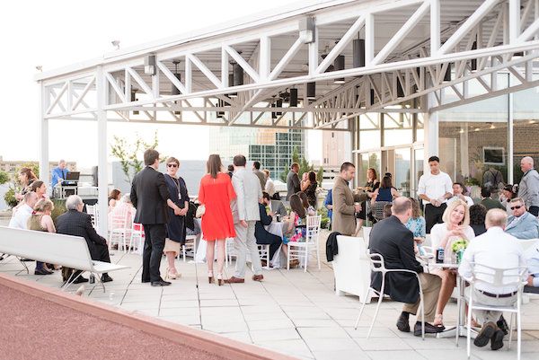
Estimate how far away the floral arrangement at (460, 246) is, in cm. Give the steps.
Opposite edges: (451, 245), (466, 245)
Actual size ≈ 13.7 cm
Size in the image = 466 − 451 = 15 px
Focal length ≈ 720 px
Depth = focal length × actual size / size in the image = 720 × 13.7 / 15 = 657.6 cm
